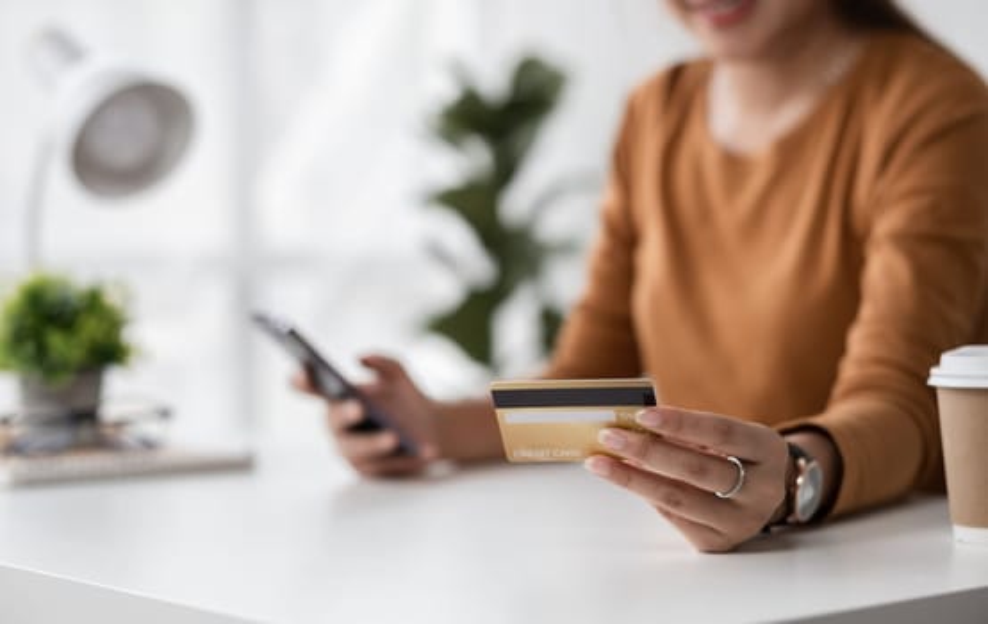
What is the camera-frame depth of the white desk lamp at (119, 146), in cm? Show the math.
Edges: (39, 30), (39, 267)
Real span across the line of sight ~ 22.2 cm
Span in the image = 267 - 30 = 237 px
Focal length ~ 2210 px
Distance from the camera = focal length * real span / span in the image = 2210 * 22.2 / 237 = 207.0 cm
